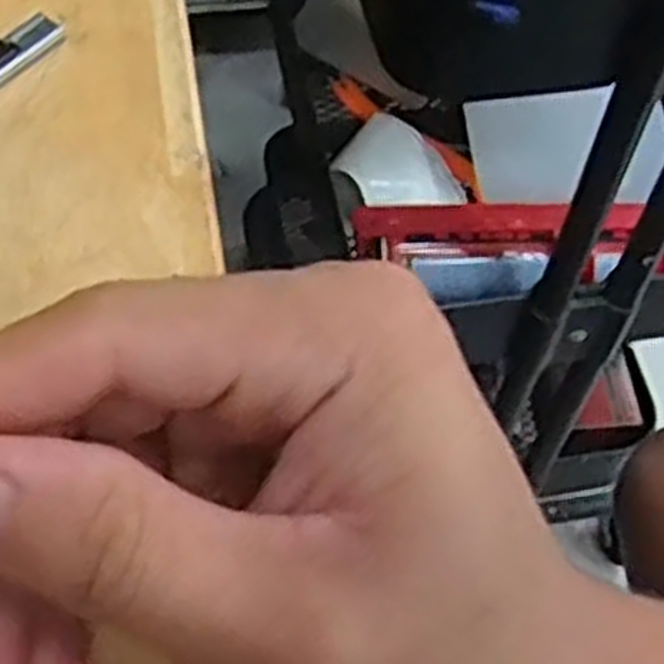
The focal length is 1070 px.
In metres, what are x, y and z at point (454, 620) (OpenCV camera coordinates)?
(0.019, 0.045, 0.175)

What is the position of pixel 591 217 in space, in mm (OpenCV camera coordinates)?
(150, -67, 618)

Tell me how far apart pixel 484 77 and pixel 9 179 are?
0.301 metres

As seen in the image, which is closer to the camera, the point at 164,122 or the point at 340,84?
the point at 164,122

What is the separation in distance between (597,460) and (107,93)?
732mm

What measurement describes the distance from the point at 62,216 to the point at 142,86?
0.169 ft

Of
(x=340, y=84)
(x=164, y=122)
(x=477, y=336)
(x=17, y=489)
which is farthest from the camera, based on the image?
(x=340, y=84)

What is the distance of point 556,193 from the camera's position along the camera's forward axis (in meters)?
0.805

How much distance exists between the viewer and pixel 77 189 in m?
0.293

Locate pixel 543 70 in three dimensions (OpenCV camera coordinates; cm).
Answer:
(10.5, -13.0, 52.1)

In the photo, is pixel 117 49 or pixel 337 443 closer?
pixel 337 443

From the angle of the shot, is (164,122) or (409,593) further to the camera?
(164,122)

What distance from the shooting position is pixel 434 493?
0.173 m

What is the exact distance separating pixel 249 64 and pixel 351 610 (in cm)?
121.7

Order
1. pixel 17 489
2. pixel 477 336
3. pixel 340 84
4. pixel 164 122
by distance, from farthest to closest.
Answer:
pixel 340 84, pixel 477 336, pixel 164 122, pixel 17 489

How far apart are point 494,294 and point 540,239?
4.9 cm

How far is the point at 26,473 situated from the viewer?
16.1cm

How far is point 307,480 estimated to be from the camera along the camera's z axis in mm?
174

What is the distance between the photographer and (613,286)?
687 mm

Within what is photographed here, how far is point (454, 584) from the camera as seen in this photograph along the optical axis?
0.175 meters

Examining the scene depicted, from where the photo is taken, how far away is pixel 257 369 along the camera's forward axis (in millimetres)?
170

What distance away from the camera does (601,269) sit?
747 mm
